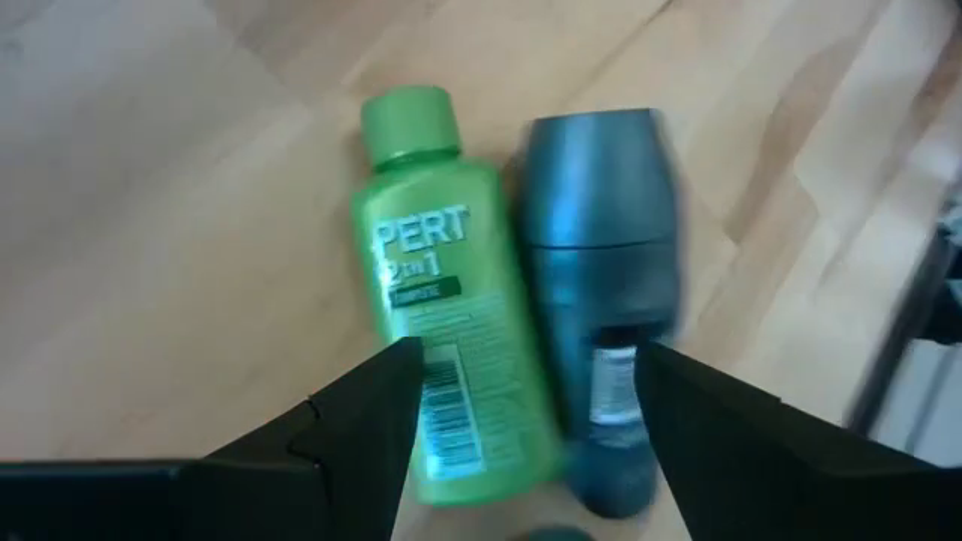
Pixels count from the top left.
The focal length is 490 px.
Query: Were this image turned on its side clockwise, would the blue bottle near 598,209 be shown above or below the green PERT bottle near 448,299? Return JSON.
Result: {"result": "below"}
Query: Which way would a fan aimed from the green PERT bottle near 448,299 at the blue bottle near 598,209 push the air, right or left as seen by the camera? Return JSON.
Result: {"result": "right"}
